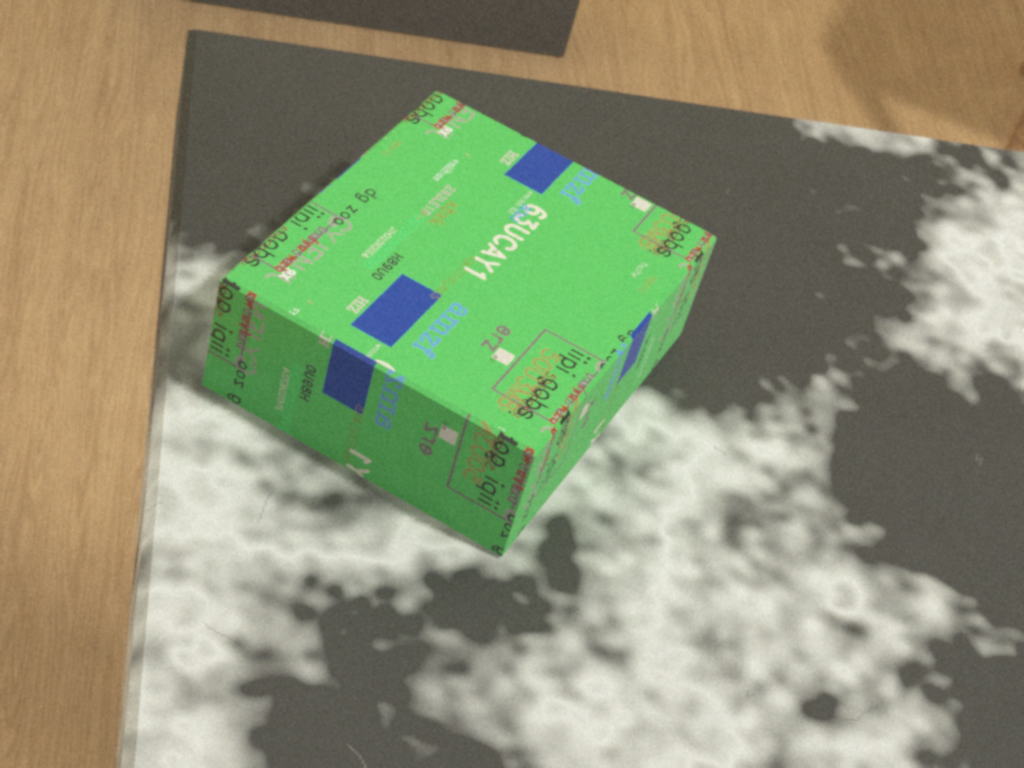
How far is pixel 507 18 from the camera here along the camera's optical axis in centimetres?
211.2

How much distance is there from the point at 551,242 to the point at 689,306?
0.041 metres

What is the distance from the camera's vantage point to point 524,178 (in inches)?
17.03

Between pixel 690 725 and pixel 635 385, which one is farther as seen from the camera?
pixel 635 385

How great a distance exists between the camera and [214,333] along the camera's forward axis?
40.0cm

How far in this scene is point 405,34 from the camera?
2.123m

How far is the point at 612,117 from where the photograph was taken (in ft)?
1.660

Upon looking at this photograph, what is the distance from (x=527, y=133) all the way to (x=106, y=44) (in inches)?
62.21

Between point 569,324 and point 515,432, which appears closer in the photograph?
point 515,432

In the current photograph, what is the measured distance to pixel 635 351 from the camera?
415 mm

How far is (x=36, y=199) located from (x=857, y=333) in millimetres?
1449

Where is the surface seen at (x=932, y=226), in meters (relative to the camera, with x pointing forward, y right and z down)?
(0.503, 0.101, -0.038)

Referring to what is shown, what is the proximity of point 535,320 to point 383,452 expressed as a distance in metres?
0.039

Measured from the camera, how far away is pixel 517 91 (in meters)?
0.505

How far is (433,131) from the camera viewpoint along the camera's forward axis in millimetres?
437

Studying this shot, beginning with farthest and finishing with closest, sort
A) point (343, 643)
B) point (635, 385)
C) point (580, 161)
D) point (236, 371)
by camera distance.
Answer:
point (580, 161) > point (635, 385) > point (236, 371) > point (343, 643)

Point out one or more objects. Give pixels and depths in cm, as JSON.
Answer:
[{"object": "box", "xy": [456, 317], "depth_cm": 39.7}]

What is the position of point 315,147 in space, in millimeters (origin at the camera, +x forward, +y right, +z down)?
(472, -44, -53)
